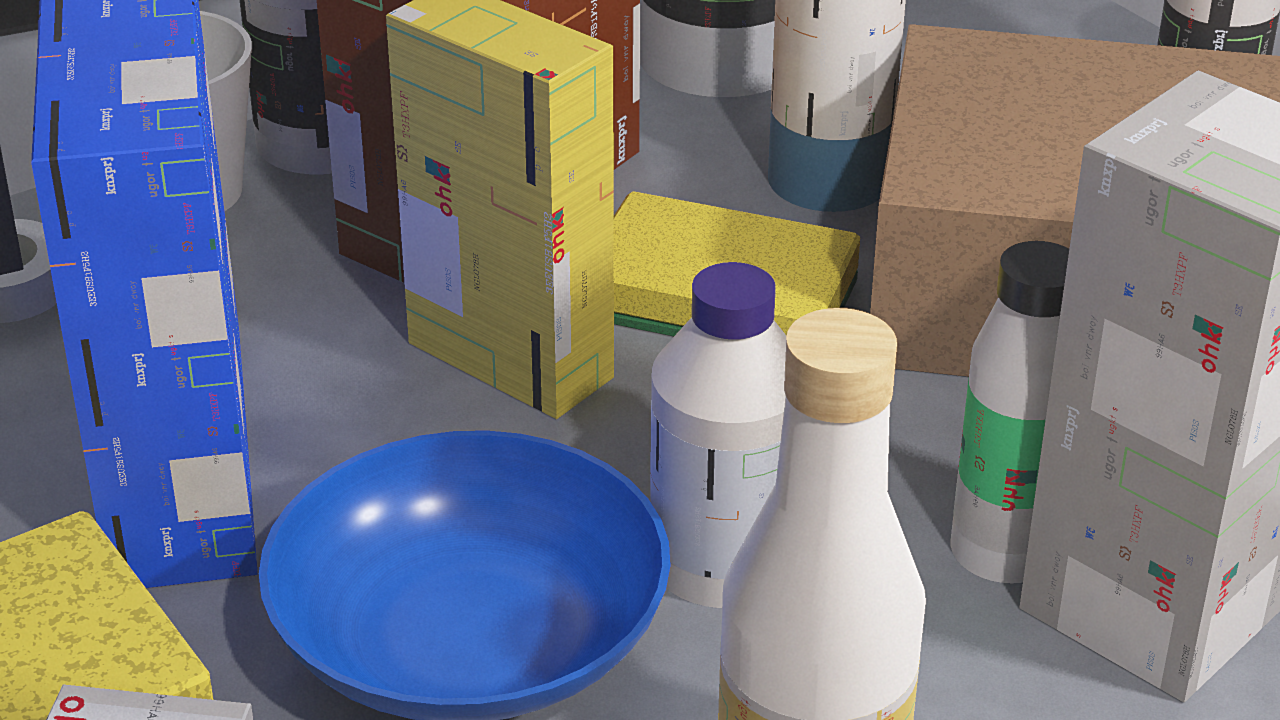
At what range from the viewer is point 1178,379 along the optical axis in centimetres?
76.9

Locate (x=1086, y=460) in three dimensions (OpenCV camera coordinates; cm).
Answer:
(15.9, 3.6, 81.6)

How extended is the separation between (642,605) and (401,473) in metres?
0.12

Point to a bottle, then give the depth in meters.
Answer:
(1008,413), 0.841 meters

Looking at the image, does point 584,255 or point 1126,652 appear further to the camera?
point 584,255

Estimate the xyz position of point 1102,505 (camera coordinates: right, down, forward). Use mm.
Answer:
(165, 52, 820)

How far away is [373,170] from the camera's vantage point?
102.2 centimetres

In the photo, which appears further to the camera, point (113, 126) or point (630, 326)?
point (630, 326)

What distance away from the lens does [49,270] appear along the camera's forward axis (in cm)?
102.4

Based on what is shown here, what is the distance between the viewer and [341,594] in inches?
34.17

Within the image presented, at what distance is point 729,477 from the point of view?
0.84 m

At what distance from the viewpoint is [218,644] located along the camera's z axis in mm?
859

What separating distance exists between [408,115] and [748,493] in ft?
0.72

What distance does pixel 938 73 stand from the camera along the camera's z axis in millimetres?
1035

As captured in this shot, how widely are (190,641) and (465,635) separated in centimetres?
10.3

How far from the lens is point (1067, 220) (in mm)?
939

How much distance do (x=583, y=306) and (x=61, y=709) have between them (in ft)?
0.99

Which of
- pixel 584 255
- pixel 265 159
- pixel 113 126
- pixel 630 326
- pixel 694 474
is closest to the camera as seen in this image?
pixel 113 126
